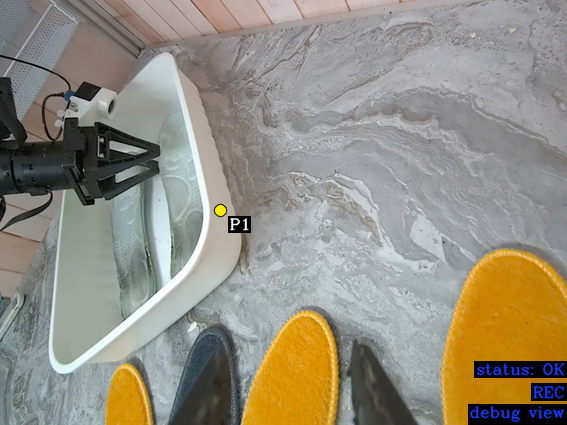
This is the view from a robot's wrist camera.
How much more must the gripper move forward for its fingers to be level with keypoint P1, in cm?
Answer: 21.7 centimeters.
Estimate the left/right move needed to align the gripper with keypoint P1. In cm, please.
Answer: Left: 7.4 centimeters.
